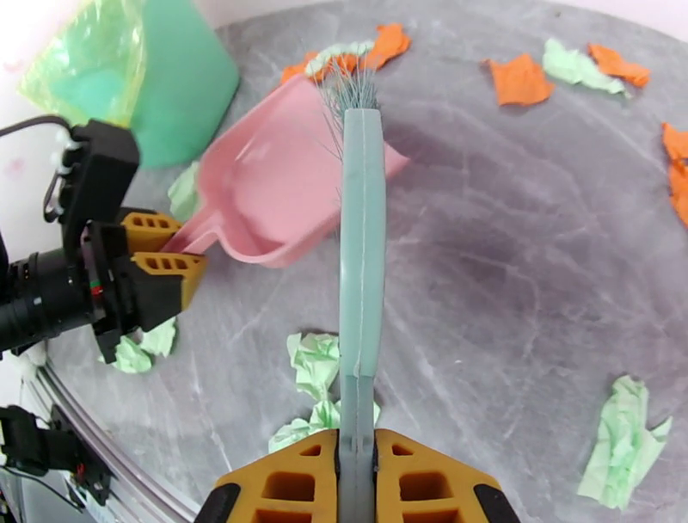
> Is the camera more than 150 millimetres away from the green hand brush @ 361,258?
No.
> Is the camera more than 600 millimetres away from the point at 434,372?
No.
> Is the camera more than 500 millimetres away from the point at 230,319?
No.
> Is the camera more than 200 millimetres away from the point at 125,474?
Yes.
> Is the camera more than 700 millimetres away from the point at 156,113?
No.
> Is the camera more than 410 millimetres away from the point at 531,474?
No.
